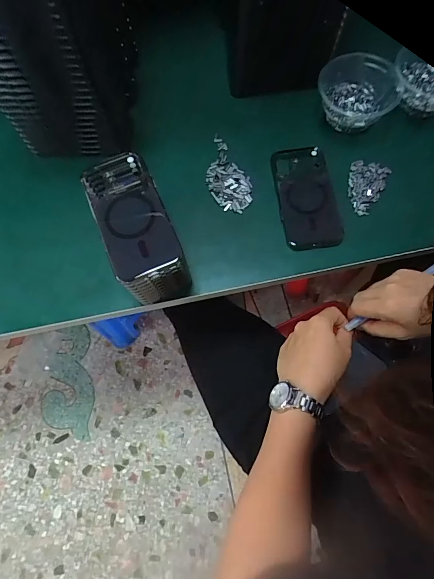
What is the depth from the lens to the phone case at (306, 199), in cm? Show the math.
Edges: (292, 149), (317, 249)
Real size parallel to the image plane ≈ 14.2 cm
Size in the image = √((317 - 292)² + (249 - 149)²) = 103 px
Focal length ≈ 350 px
Distance from the camera = focal length × real size / size in the image = 350 × 14.2 / 103 = 48.3 cm
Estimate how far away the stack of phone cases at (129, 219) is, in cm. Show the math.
Edges: (110, 157), (162, 302)
Real size parallel to the image plane ≈ 18.3 cm
Size in the image = √((162 - 110)² + (302 - 157)²) = 154 px
Distance from the camera = focal length × real size / size in the image = 350 × 18.3 / 154 = 41.6 cm
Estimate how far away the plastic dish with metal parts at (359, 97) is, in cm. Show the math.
Edges: (318, 91), (399, 91)
Real size parallel to the image plane ≈ 12.0 cm
Size in the image = 399 - 318 = 81 px
Distance from the camera = focal length × real size / size in the image = 350 × 12.0 / 81 = 51.9 cm
